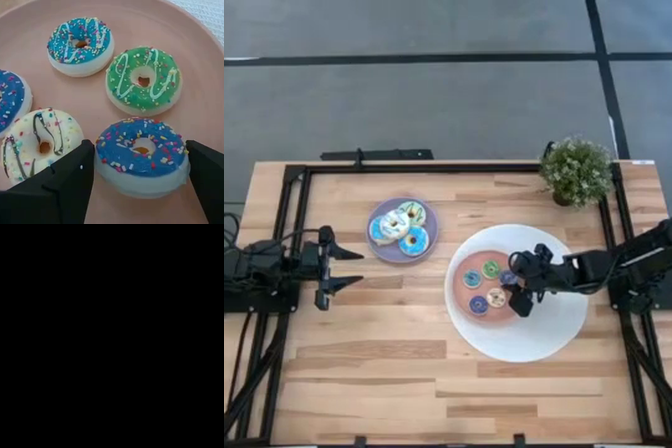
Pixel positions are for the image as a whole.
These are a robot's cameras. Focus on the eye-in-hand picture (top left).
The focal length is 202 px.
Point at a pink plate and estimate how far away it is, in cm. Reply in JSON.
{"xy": [214, 81], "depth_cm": 12.3}
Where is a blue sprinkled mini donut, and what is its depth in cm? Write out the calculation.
Position in the image: (140, 156)
Edge pixels: (95, 154), (188, 162)
Size in the image = √((188 - 95)² + (162 - 154)²) = 93 px
Real size ≈ 4.5 cm
Depth = focal length · real size / size in the image = 202 · 4.5 / 93 = 9.8 cm
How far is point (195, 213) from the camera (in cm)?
10.6
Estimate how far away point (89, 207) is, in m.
0.12
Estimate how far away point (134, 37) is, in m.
0.15
